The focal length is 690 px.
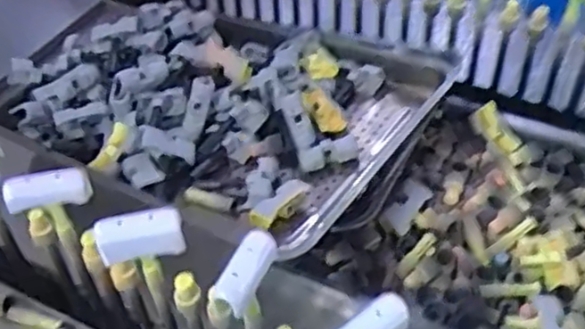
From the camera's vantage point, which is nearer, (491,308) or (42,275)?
(491,308)

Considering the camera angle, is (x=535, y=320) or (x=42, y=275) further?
(x=42, y=275)

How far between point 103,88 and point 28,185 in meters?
0.326

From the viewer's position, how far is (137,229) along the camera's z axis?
2.034 ft

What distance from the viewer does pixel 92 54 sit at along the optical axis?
3.327 ft

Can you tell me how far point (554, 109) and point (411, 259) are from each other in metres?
0.379

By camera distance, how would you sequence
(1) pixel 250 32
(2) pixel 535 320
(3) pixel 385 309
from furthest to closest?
1. (1) pixel 250 32
2. (2) pixel 535 320
3. (3) pixel 385 309

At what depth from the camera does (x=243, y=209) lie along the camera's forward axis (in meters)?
0.820

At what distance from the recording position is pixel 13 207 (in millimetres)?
666

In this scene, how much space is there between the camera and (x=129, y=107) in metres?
0.954

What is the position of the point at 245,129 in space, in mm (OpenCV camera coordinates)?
(-63, -46, 922)

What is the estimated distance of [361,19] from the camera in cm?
107.1

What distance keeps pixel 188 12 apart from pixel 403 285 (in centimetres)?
55.1

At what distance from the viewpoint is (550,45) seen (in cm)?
99.0

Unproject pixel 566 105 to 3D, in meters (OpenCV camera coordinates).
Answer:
(0.411, -0.088, 1.034)

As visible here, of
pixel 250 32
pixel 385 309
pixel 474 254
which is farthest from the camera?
pixel 250 32

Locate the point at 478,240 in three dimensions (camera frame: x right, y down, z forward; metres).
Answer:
(0.236, 0.096, 0.873)

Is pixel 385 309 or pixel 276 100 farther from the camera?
pixel 276 100

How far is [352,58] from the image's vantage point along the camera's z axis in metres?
1.032

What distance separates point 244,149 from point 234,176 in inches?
1.78

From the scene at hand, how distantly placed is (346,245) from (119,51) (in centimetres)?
45.0

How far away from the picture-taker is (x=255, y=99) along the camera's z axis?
93.6 centimetres

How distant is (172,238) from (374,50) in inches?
21.16
